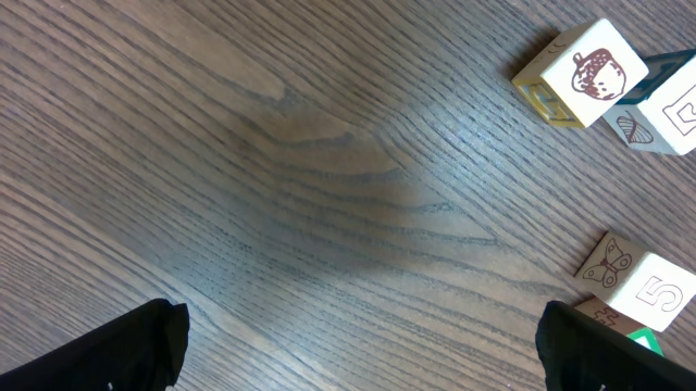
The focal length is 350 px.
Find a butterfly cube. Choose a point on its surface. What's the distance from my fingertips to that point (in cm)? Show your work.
Where the fingertips would meet: at (346, 321), depth ≈ 9.5 cm
Butterfly cube: at (636, 281), depth ≈ 15.8 cm
Forward = object depth - fingertip depth = 15.8 - 9.5 = 6.3 cm
Right of the fingertips ≈ 13.1 cm
Down from the fingertips ≈ 0.5 cm
Distance = sqrt(forward^2 + right^2 + down^2) = sqrt(6.3^2 + 13.1^2 + 0.5^2) = 14.5 cm
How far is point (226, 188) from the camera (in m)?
0.18
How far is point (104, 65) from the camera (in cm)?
17.1
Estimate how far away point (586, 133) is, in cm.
17.3
